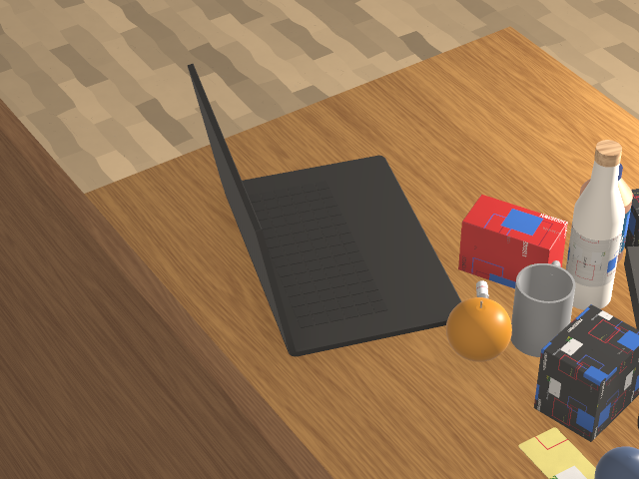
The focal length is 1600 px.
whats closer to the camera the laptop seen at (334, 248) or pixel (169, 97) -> the laptop seen at (334, 248)
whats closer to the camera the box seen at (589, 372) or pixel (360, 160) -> the box seen at (589, 372)
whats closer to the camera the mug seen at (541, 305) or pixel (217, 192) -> the mug seen at (541, 305)
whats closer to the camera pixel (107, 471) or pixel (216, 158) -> pixel (107, 471)
